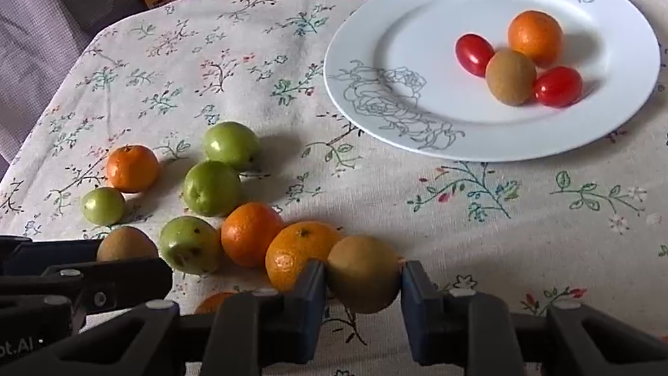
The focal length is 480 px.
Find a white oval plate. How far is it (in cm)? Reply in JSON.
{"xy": [394, 77], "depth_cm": 28.6}
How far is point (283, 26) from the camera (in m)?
0.37
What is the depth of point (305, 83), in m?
0.32
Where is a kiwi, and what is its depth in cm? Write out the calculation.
Pixel: (509, 72)
Opposite edges: (485, 71), (533, 83)
Span in the image = sqrt((533 - 485)^2 + (83 - 71)^2) = 49 px
Physical span: about 2.6 cm
Depth = focal length * physical span / span in the image = 480 * 2.6 / 49 = 25.5 cm
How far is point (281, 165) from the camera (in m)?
0.27
